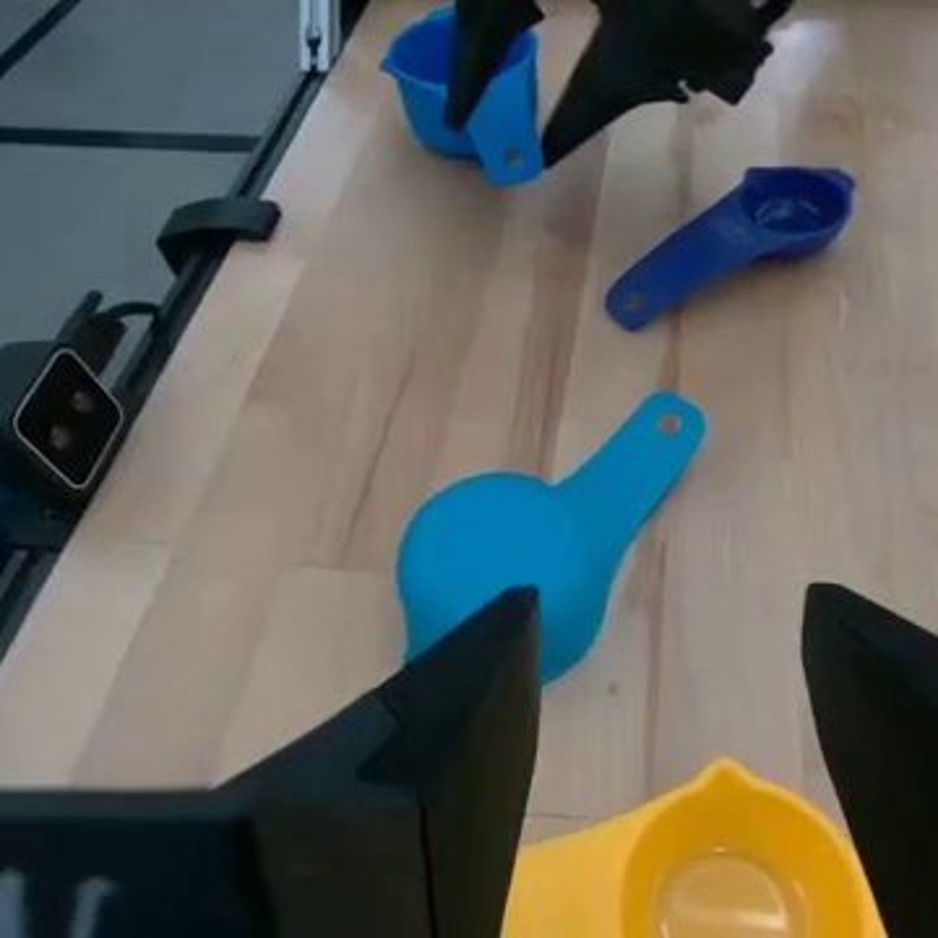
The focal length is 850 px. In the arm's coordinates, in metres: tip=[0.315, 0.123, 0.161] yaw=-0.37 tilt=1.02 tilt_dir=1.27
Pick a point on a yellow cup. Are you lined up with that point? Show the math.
Yellow cup: at (725, 863)
Going straight down, the gripper lands at: (679, 887)
Gap right in the picture: about 0.013 m
Gap up in the picture: about 0.007 m
Picture right, in the arm's axes = (cos(yaw), sin(yaw)) = (cos(-0.37), sin(-0.37)) = (0.932, -0.362)
Picture up, in the arm's axes = (-sin(yaw), cos(yaw)) = (0.362, 0.932)
Move = gap right * picture right + gap up * picture up = 0.013 * (0.932, -0.362) + 0.007 * (0.362, 0.932) = (0.015, 0.002) m
Target = tip + move = (0.315, 0.123) + (0.015, 0.002) = (0.330, 0.125) m
Length of the move = sqrt(0.015^2 + 0.002^2) = 0.015 m
Lined up (within 0.02 m)? 0.015 < 0.02, so yes
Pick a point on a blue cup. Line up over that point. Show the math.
Blue cup: at (498, 142)
Going straight down, the gripper lands at: (679, 887)
Gap right in the picture: about -0.066 m
Gap up in the picture: about 0.319 m
Picture right, in the arm's axes = (cos(yaw), sin(yaw)) = (cos(-0.37), sin(-0.37)) = (0.932, -0.362)
Picture up, in the arm's axes = (-sin(yaw), cos(yaw)) = (0.362, 0.932)
Move = gap right * picture right + gap up * picture up = -0.066 * (0.932, -0.362) + 0.319 * (0.362, 0.932) = (0.054, 0.321) m
Target = tip + move = (0.315, 0.123) + (0.054, 0.321) = (0.369, 0.444) m
Length of the move = sqrt(0.054^2 + 0.321^2) = 0.326 m
Already lined up (within 0.02 m)? 0.326 >= 0.02, so no
